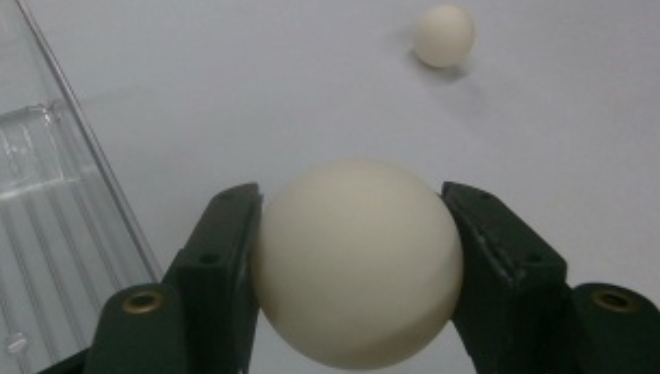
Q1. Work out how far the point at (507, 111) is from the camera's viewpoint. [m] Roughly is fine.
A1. 0.31

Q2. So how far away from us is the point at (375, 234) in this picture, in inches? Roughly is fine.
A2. 3

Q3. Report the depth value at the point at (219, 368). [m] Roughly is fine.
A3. 0.08

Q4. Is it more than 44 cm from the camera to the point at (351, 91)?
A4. No.

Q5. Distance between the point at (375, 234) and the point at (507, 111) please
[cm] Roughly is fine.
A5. 27

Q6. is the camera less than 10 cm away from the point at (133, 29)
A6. No.

